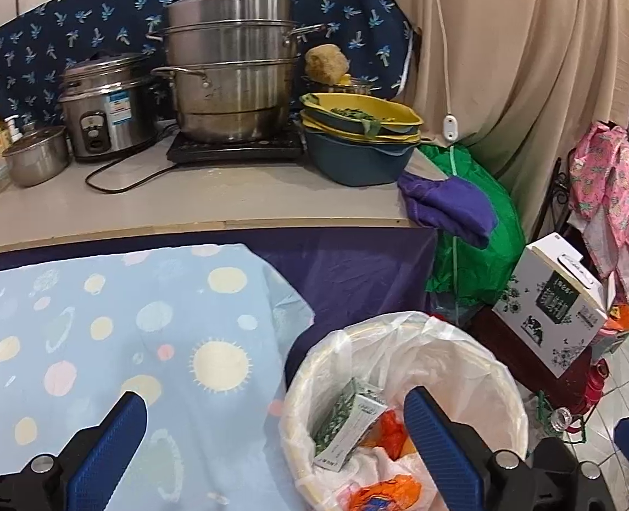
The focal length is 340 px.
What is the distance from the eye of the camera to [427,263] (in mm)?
762

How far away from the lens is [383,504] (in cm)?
29.3

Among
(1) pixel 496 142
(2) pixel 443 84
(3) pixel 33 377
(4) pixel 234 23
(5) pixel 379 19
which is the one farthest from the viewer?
(1) pixel 496 142

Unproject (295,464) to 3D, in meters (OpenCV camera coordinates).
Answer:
(-0.012, 0.171, 0.240)

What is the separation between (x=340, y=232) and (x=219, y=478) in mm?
511

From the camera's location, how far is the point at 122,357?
0.32 m

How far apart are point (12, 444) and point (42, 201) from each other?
54.5cm

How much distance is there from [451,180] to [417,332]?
0.41 meters

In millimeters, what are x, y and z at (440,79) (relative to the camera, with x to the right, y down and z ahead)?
(372, -509, 828)

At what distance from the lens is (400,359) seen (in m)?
0.39

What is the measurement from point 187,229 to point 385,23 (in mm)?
771

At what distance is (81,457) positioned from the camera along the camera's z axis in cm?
5.8

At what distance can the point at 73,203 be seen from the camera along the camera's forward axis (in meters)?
0.54

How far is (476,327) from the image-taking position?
2.751 feet

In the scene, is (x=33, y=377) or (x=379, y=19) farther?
(x=379, y=19)

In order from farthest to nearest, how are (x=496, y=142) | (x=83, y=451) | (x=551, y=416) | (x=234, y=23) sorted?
(x=496, y=142) → (x=551, y=416) → (x=234, y=23) → (x=83, y=451)

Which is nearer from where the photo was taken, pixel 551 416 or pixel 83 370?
pixel 83 370

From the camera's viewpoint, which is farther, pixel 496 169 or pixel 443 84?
pixel 496 169

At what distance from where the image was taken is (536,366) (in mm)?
695

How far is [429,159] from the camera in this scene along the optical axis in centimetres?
88.2

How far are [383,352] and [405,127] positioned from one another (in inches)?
15.38

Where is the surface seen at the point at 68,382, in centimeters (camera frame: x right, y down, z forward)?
(-27.1, 13.6, 28.2)

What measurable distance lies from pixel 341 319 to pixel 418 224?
0.36 m
